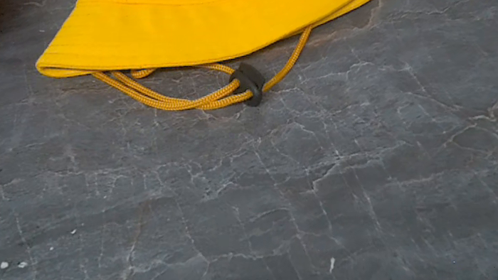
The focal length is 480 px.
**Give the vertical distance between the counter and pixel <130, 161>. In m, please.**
0.000 m

